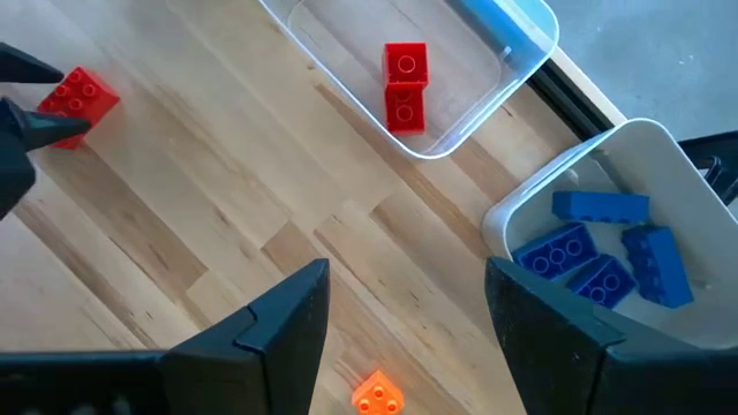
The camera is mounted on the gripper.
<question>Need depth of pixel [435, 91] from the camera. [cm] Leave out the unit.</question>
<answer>33.4</answer>
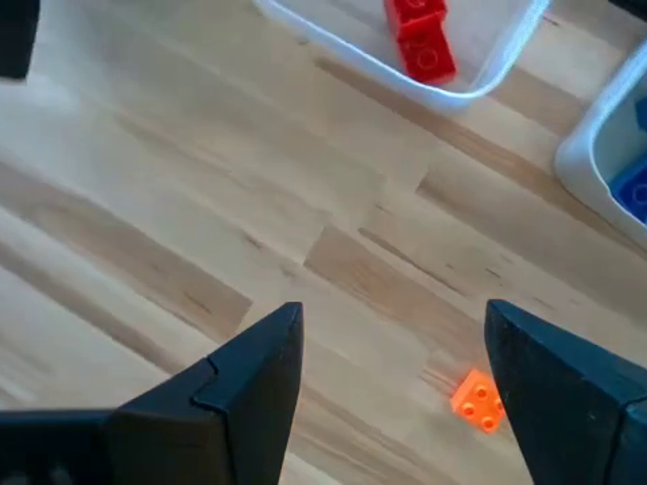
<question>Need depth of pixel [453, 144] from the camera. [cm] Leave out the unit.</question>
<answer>31.5</answer>
